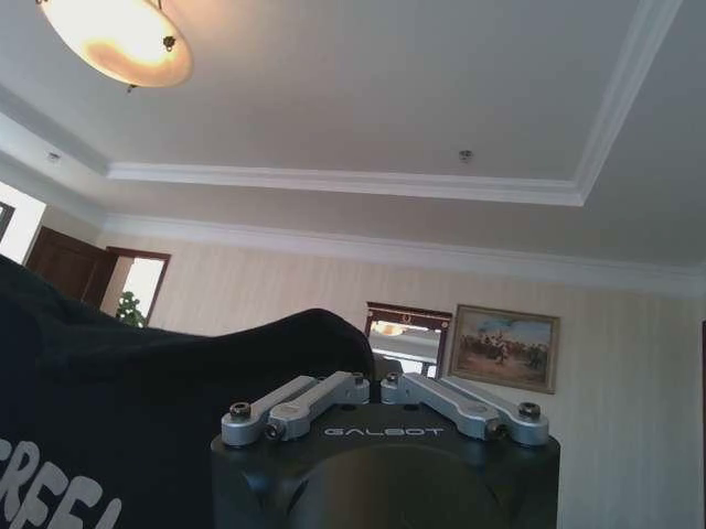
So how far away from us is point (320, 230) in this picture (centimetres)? roughly 416.8 centimetres
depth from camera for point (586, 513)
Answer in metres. roughly 2.997 metres
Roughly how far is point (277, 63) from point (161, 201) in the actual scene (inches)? roughly 100.2 inches
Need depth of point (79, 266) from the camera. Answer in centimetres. roughly 463.6 centimetres
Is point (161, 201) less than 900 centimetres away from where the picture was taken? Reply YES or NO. YES
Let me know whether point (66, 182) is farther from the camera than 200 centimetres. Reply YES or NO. YES
